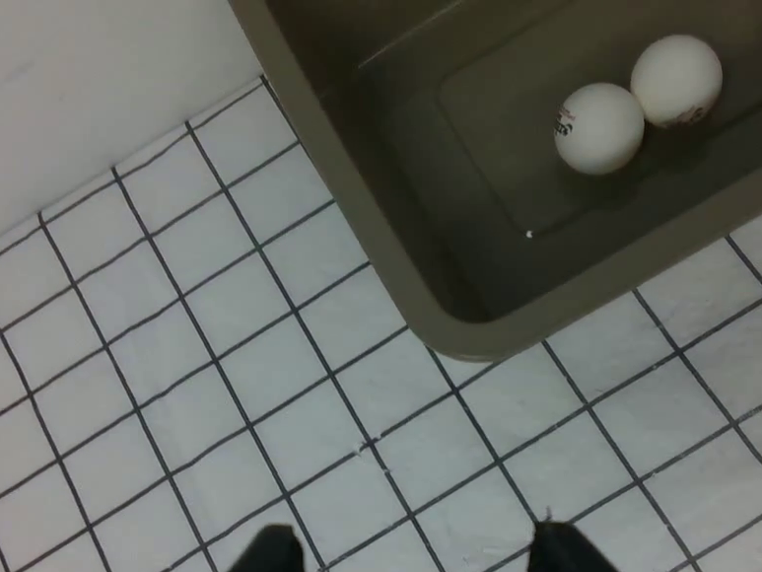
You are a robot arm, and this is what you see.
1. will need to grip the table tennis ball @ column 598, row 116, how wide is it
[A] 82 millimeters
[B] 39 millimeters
B
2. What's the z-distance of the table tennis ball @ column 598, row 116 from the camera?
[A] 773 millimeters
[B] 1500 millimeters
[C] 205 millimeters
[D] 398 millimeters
D
